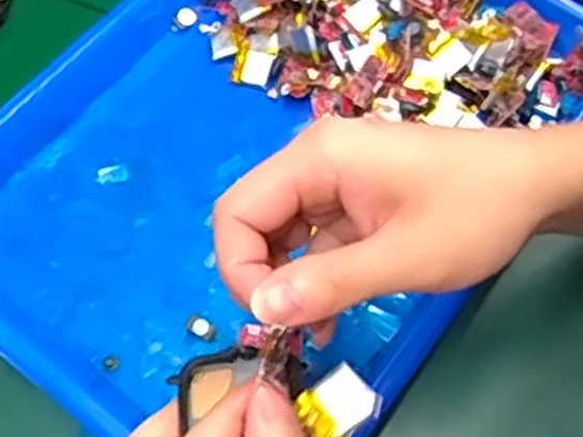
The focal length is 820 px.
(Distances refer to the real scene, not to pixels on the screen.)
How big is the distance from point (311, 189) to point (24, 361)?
0.585ft

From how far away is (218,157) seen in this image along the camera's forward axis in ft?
1.455

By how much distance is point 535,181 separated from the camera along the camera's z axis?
0.934 ft

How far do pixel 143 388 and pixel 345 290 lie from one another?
159 millimetres

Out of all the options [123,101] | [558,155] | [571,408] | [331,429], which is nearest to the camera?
[331,429]

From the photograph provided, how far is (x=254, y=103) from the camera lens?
0.456 m

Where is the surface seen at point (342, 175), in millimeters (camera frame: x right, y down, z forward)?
(17, -15, 273)

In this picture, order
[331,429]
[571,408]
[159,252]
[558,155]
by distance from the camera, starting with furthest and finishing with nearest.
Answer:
[159,252] > [571,408] > [558,155] > [331,429]

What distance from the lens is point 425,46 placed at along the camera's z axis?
1.393ft

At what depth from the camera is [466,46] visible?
0.429m

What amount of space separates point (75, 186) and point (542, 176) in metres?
0.253

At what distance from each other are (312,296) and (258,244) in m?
0.027

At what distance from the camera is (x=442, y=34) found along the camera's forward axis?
42.4 cm

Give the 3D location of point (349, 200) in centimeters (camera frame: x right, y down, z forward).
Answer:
(2.0, -0.6, 27.8)

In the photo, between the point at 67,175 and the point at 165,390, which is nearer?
the point at 165,390

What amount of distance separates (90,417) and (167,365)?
0.142 feet

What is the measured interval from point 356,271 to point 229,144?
0.630ft

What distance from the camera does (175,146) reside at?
450mm

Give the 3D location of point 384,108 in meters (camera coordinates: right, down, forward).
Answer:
(0.047, -0.056, 0.413)

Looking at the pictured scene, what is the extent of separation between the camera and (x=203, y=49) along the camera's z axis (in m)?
0.475

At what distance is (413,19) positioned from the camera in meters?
0.436

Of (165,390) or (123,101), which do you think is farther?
(123,101)

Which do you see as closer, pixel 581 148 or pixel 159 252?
pixel 581 148
